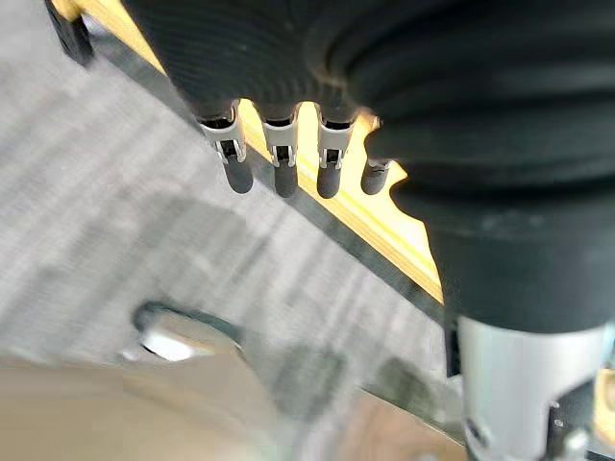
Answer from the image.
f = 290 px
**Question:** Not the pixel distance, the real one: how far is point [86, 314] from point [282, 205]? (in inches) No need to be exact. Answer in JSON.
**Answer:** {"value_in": 16}

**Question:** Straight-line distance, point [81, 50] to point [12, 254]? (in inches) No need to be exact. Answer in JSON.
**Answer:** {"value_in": 15}

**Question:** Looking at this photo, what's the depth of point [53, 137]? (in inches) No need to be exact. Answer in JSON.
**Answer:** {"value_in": 20}

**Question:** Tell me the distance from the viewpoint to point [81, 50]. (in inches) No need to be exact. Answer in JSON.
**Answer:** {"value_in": 21}

